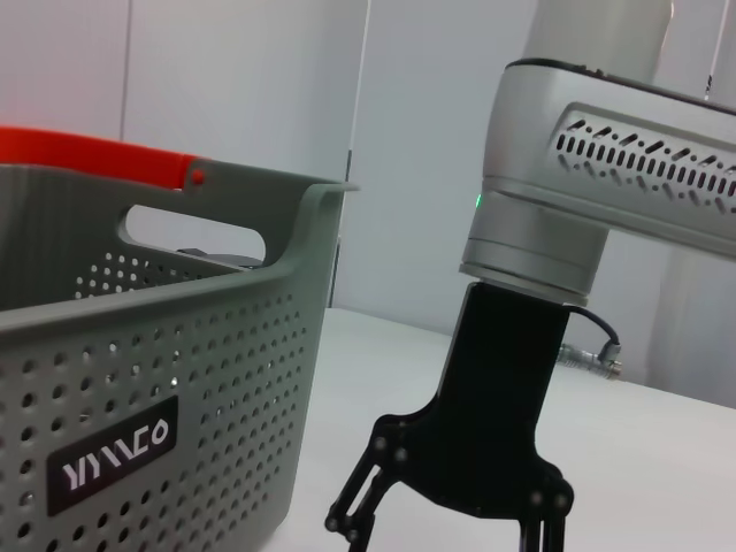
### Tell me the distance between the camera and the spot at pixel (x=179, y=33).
600mm

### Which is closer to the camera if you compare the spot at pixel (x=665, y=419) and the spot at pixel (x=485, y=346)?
The spot at pixel (x=485, y=346)

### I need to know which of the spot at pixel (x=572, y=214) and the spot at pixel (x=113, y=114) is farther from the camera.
The spot at pixel (x=113, y=114)

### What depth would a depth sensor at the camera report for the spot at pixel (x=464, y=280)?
858mm

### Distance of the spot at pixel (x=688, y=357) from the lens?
778mm

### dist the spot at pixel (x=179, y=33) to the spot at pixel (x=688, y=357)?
618mm

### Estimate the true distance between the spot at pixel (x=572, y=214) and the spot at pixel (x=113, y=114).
417mm

